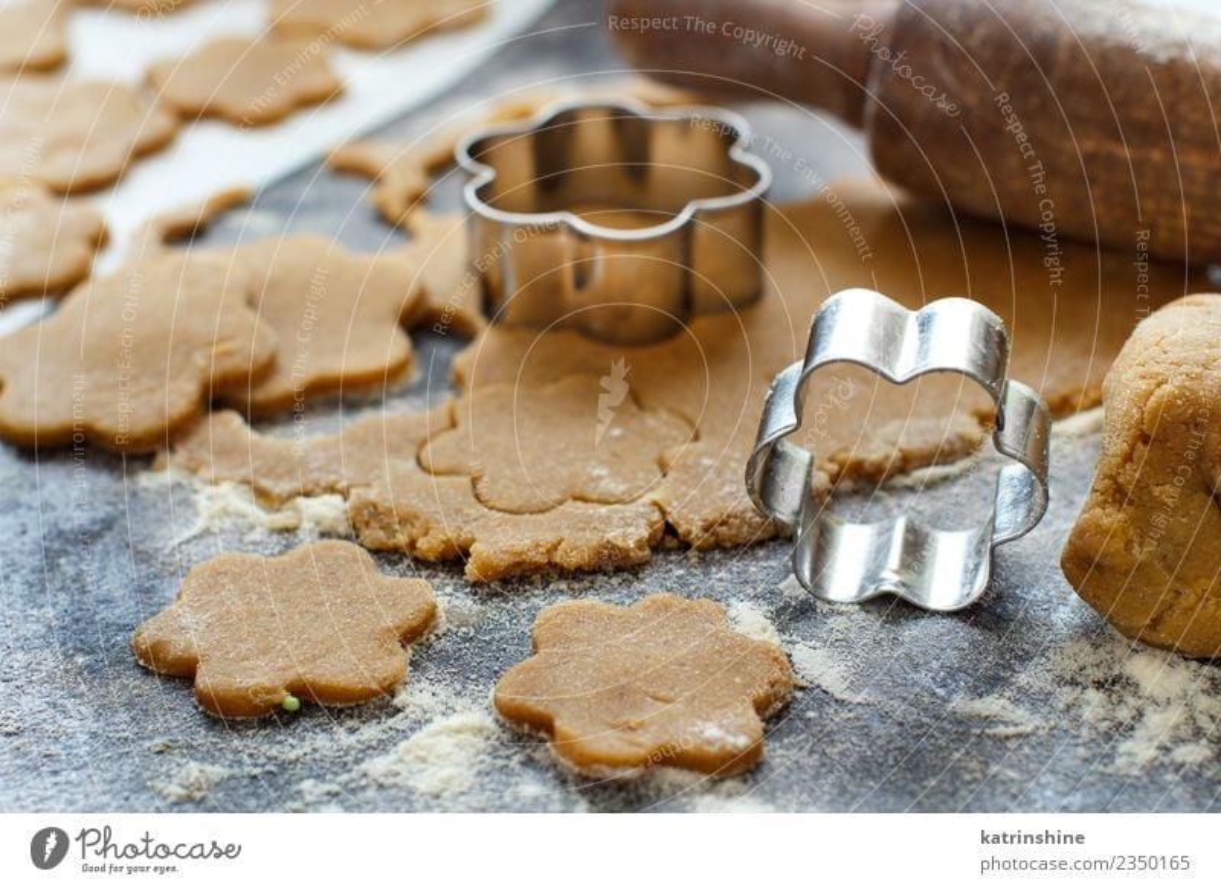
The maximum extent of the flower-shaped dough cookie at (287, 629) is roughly 6.0 cm.
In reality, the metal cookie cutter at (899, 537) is 5.8 cm wide.
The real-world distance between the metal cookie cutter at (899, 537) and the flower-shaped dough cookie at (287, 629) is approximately 12.7 cm.
